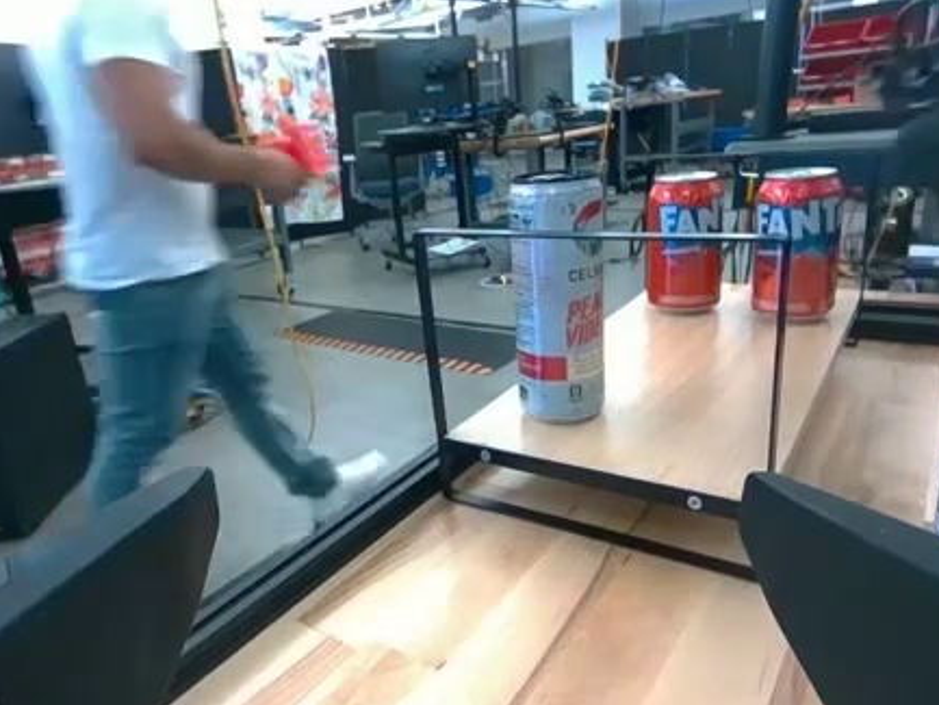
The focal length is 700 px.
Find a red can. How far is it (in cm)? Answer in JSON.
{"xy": [688, 194], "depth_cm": 61.0}
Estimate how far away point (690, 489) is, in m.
0.366
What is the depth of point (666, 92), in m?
4.073
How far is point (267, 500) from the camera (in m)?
2.146
